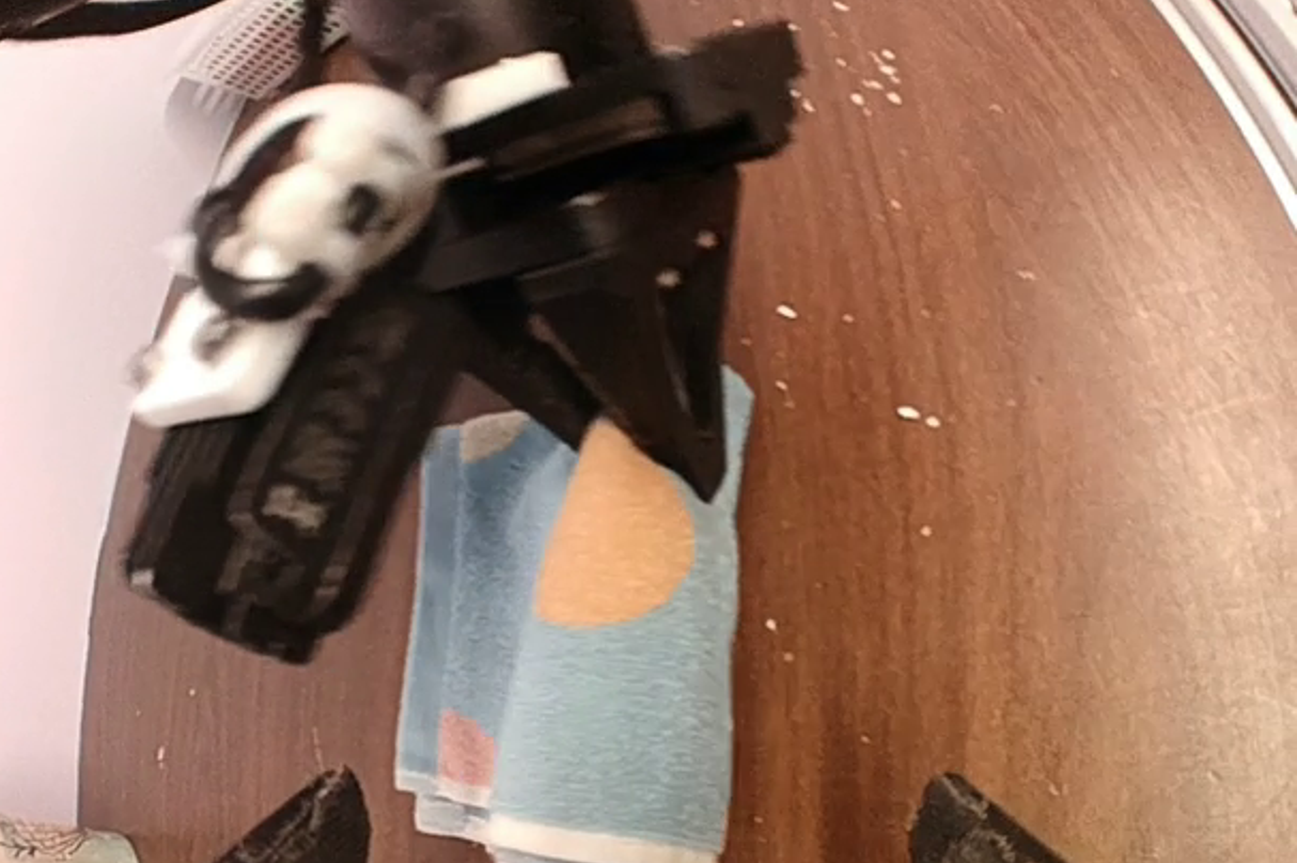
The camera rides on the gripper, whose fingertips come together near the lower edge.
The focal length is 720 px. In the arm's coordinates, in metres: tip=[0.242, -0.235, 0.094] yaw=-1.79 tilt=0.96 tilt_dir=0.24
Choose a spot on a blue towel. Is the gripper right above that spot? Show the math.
Blue towel: pixel (567, 712)
Where the gripper would land: (824, 785)
Error right in the image ≈ -0.029 m
Error up in the image ≈ 0.018 m
Image right, in the arm's axes = (cos(yaw), sin(yaw)) = (cos(-1.79), sin(-1.79)) = (-0.217, -0.976)
Image up, in the arm's axes = (-sin(yaw), cos(yaw)) = (0.976, -0.217)
Move = error right × image right + error up × image up = -0.029 × (-0.217, -0.976) + 0.018 × (0.976, -0.217) = (0.024, 0.024) m
New position = tip + move = (0.242, -0.235) + (0.024, 0.024) = (0.266, -0.211) m
Distance to move = √(0.024² + 0.024²) = 0.034 m
Lined up (within 0.02 m)? 0.034 ≥ 0.02, so no
